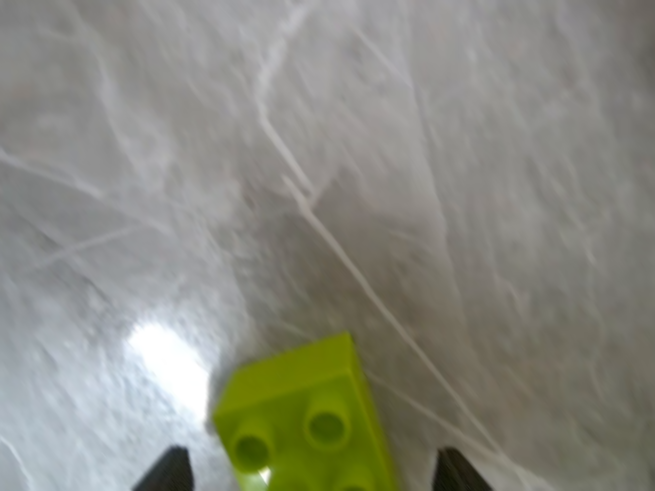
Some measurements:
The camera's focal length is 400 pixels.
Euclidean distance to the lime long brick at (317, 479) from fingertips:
13 millimetres
